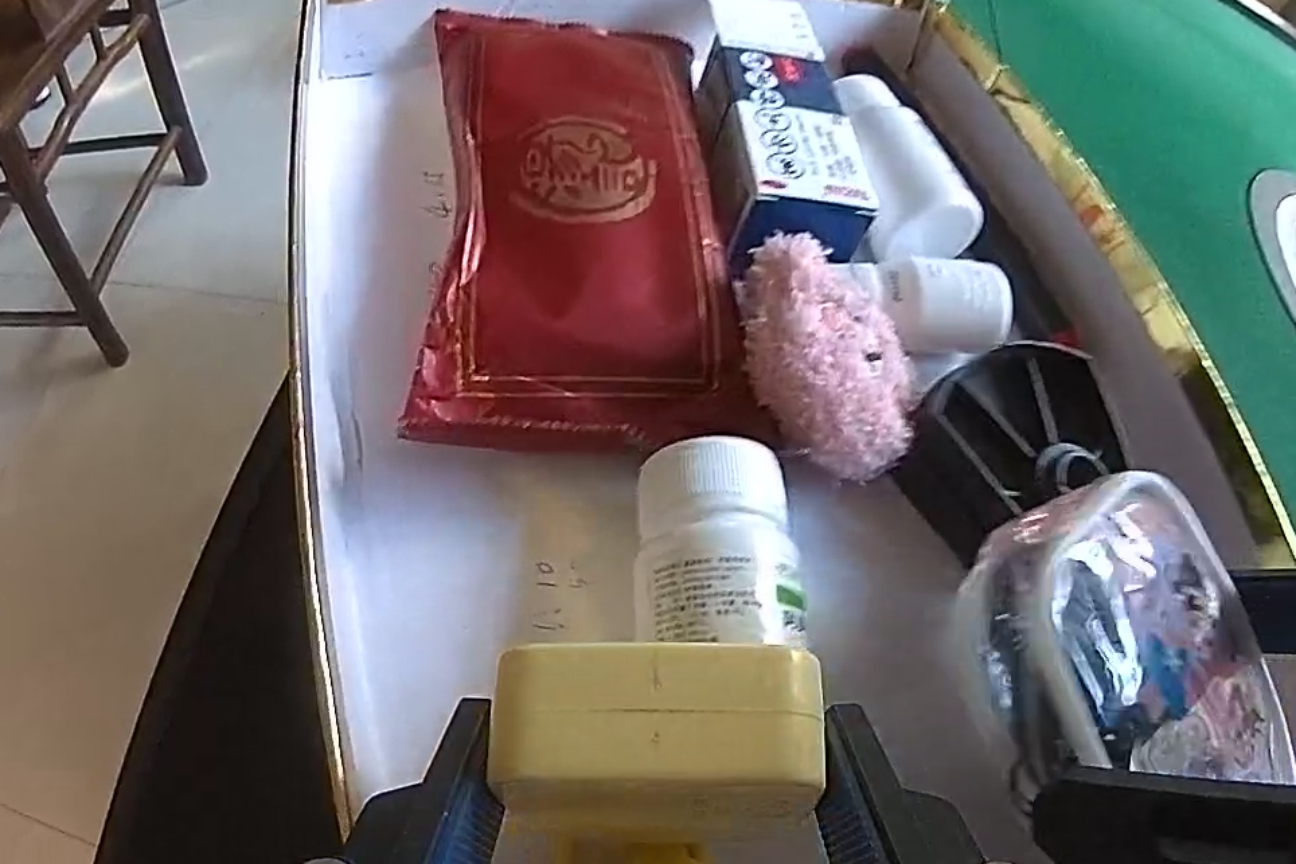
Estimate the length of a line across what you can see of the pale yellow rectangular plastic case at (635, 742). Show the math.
Actual size ~ 4.2 cm
Edge pixels: (490, 742), (823, 742)
Size in pixels = 823 - 490 = 333 px
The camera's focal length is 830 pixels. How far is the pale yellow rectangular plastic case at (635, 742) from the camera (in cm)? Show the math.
Depth = focal length * actual size / size in pixels = 830 * 4.2 / 333 = 10.5 cm
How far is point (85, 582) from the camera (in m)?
0.878
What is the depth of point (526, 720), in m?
0.101
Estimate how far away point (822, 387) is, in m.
0.169
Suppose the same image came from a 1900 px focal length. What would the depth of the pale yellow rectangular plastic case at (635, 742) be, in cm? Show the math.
Depth = focal length * actual size / size in pixels = 1900 * 4.2 / 333 = 24.0 cm
